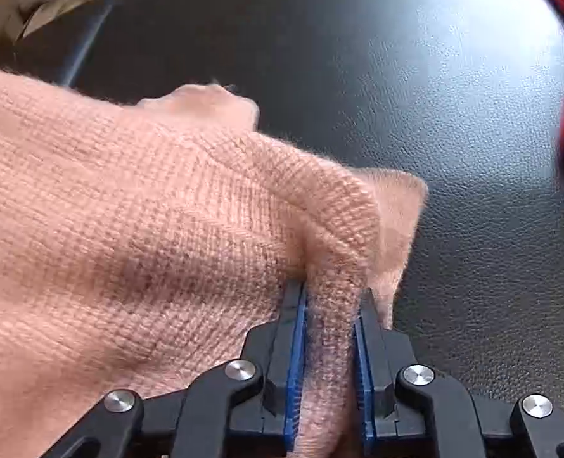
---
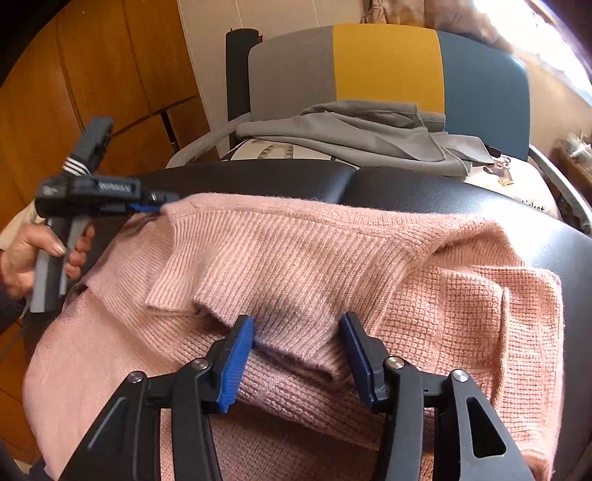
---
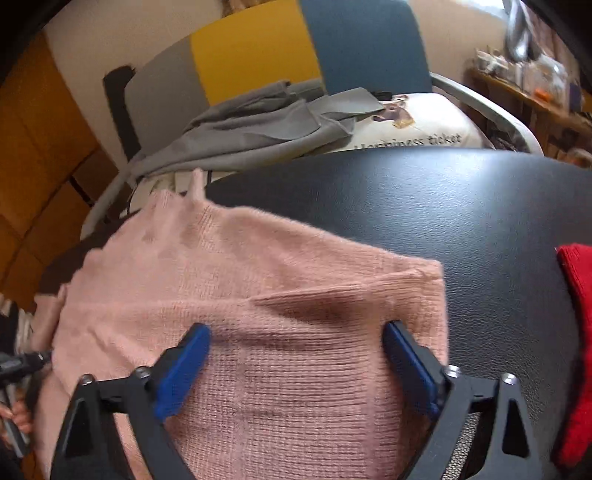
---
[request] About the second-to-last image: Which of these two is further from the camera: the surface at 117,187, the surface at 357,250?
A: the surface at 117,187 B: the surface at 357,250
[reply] A
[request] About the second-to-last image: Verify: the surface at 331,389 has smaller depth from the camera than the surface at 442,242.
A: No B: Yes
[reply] B
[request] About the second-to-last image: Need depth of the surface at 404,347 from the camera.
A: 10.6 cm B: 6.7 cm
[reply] A
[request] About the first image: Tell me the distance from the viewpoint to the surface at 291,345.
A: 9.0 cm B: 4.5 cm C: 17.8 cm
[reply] A
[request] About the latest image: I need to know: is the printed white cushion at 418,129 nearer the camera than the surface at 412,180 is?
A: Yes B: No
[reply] B
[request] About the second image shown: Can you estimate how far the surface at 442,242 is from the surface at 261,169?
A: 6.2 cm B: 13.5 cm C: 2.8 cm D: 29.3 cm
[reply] D
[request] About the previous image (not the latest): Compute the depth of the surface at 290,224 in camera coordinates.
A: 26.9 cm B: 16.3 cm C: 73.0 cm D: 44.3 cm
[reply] B
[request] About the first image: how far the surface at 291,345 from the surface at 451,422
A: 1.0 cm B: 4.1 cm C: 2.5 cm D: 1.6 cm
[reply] B
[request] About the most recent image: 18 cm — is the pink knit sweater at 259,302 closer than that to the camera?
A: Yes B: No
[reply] A
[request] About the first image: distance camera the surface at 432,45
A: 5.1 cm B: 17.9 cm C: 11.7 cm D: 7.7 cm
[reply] B
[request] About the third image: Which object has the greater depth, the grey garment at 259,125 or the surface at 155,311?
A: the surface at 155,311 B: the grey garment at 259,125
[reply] B
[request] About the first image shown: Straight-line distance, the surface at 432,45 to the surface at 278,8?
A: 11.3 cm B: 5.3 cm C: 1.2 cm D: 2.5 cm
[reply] A
